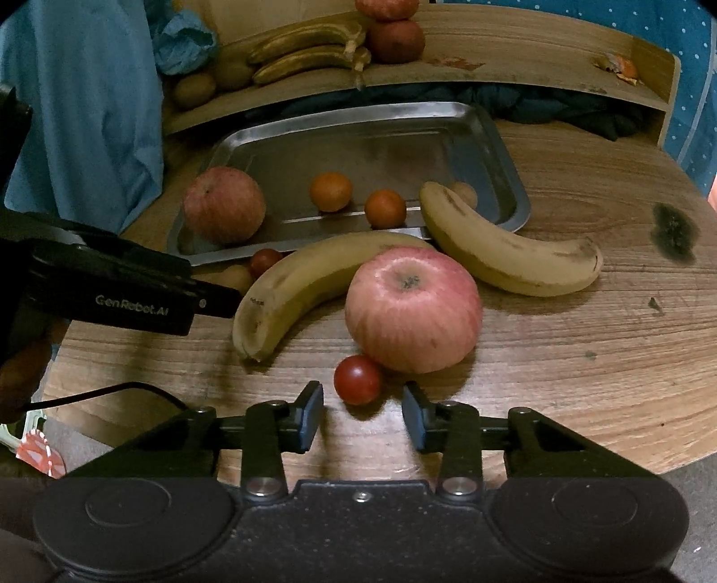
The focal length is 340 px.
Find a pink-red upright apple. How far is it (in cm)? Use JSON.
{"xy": [413, 310], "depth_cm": 13.9}
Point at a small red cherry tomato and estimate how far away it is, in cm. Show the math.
Pixel: (357, 379)
Edge pixels: (350, 355), (366, 405)
Size in pixels = sqrt((366 - 350)**2 + (405 - 355)**2) = 52 px
Actual size ~ 2.6 cm
Depth = focal length * actual size / size in pixels = 340 * 2.6 / 52 = 17.0 cm
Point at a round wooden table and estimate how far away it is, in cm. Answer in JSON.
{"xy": [560, 359], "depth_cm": 16.2}
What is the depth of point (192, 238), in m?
0.273
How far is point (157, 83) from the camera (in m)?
0.293
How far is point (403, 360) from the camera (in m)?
0.148
